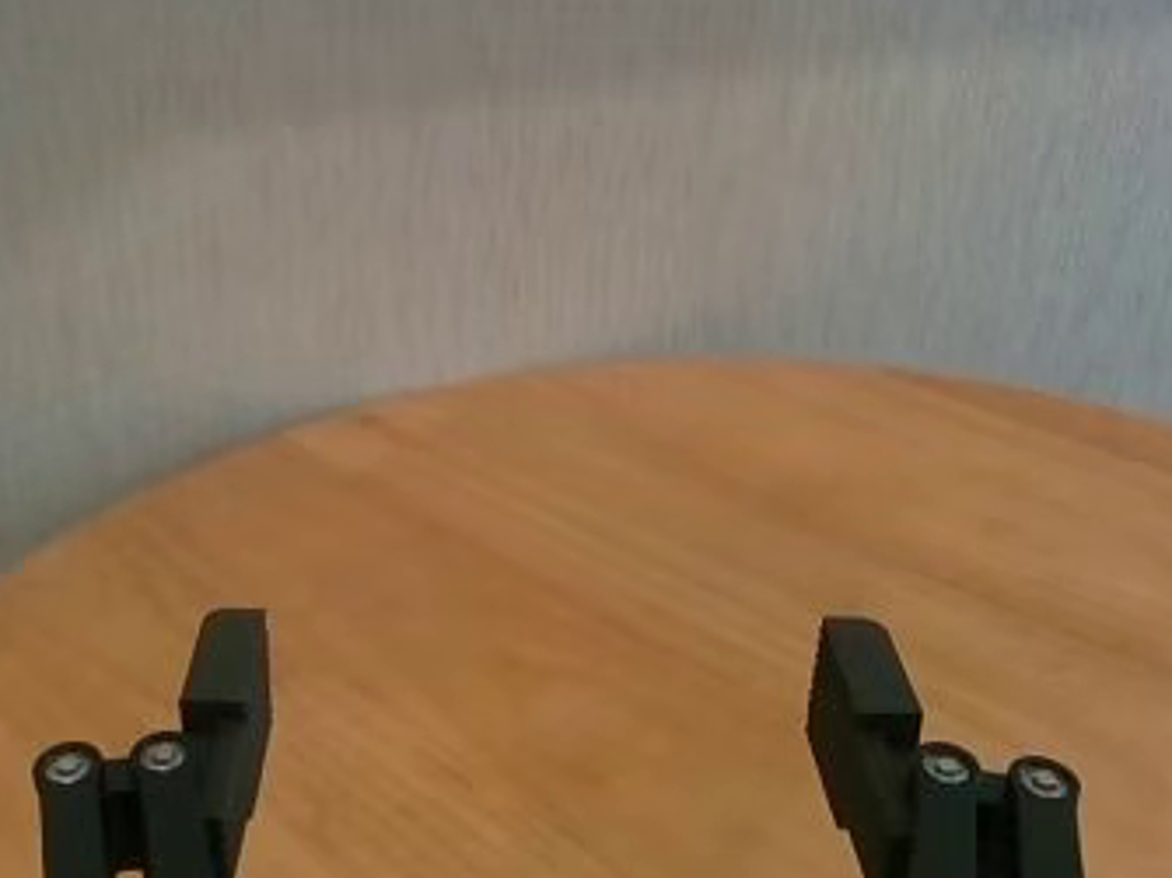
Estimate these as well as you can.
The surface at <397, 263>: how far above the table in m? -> 0.057
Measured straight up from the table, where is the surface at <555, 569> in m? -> 0.000
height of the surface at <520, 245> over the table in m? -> 0.056
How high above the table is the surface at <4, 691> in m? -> 0.000
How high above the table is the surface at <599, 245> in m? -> 0.051
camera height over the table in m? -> 0.285
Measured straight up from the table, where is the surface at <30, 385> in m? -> 0.031
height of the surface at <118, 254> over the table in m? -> 0.078
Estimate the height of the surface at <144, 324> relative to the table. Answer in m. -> 0.048
